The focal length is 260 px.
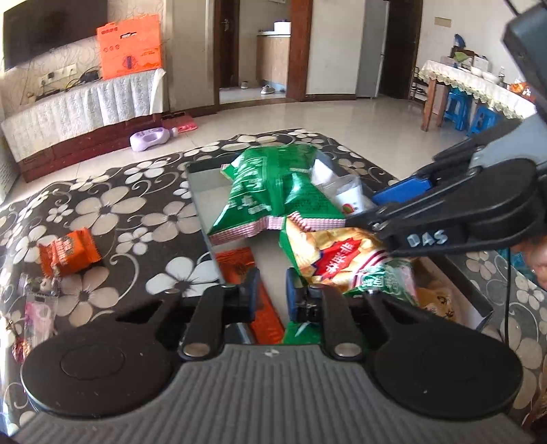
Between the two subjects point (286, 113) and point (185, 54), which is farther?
point (286, 113)

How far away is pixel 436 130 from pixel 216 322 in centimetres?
297.8

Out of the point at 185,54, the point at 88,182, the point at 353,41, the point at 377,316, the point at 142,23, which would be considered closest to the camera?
the point at 377,316

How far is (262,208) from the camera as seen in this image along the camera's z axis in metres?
0.207

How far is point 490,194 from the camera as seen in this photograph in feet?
0.242

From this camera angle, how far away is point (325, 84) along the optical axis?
8.438 ft

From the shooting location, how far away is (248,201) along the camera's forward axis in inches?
8.01

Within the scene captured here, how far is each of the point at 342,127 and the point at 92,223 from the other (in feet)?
6.616

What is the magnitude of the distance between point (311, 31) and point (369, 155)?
157.3 cm

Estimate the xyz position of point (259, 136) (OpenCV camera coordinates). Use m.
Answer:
(-0.026, -0.150, 0.473)

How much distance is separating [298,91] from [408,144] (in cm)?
131.6

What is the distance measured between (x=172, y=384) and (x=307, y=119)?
2207 millimetres

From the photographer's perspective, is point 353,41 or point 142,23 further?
point 353,41

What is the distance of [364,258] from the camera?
4.86 inches

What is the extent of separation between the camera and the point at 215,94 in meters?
2.016

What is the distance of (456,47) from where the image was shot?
236.0 centimetres

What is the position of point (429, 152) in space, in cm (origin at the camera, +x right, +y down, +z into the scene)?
(125.1, -49.3, 171.8)

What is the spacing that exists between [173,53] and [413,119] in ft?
8.397

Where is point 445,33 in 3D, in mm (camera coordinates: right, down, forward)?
(2629, -2759, 2454)

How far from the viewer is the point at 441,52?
2682mm

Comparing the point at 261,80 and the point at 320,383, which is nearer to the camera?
the point at 320,383

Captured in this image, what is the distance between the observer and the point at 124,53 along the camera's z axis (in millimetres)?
1137

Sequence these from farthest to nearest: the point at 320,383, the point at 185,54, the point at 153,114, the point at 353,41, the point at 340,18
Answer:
1. the point at 353,41
2. the point at 340,18
3. the point at 185,54
4. the point at 153,114
5. the point at 320,383
